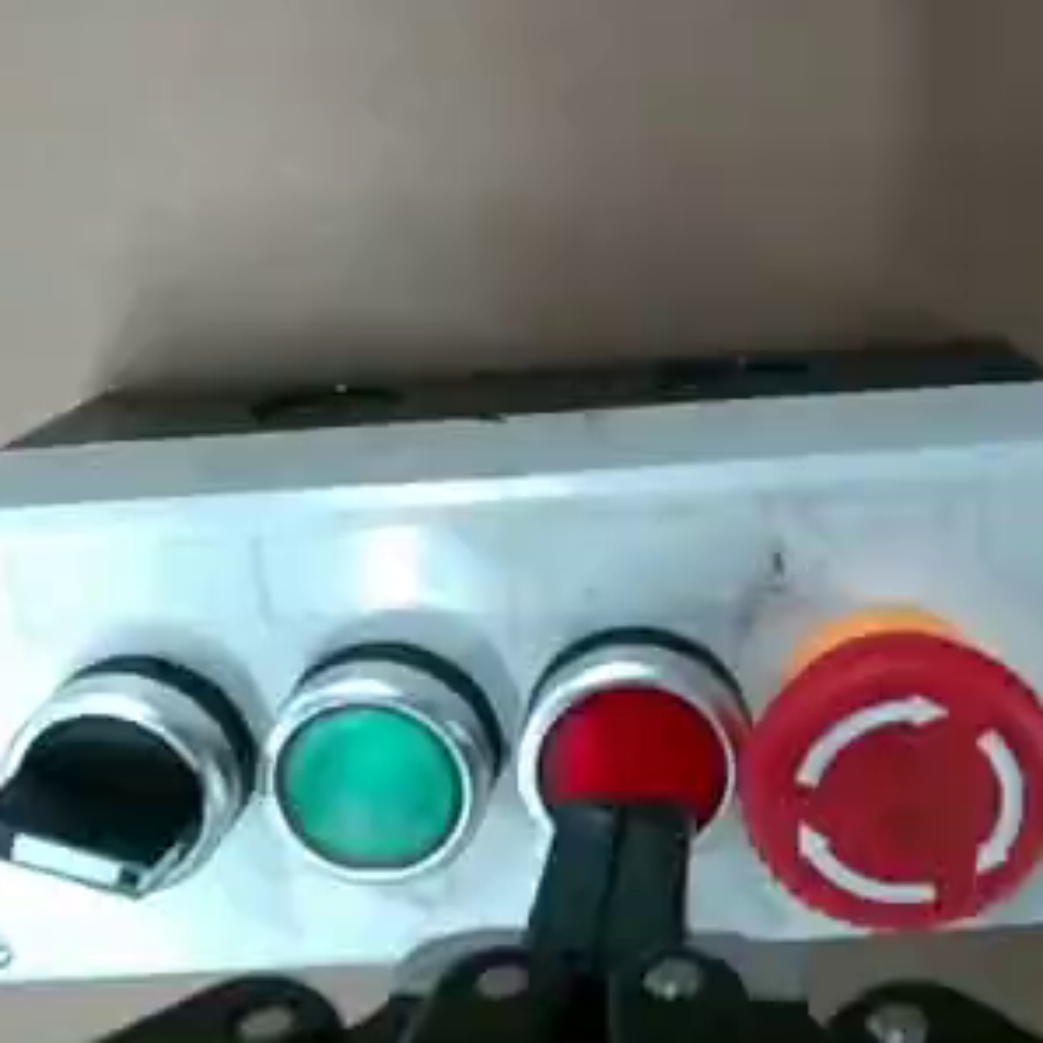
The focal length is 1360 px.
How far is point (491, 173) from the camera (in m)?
0.23
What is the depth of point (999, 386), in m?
0.20
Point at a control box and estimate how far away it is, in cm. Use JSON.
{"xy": [250, 673], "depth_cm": 17.9}
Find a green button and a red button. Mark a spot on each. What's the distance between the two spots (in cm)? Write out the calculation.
Green button: at (365, 778), depth ~ 17.0 cm
Red button: at (901, 764), depth ~ 15.8 cm
Offset in the image plane ~ 6.5 cm
Depth offset = 17.0 - 15.8 = 1.2 cm
Straight-line distance = sqrt(offset in the image plane**2 + depth offset**2) = sqrt(6.5**2 + 1.2**2) = 6.6 cm
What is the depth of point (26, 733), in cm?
17.0
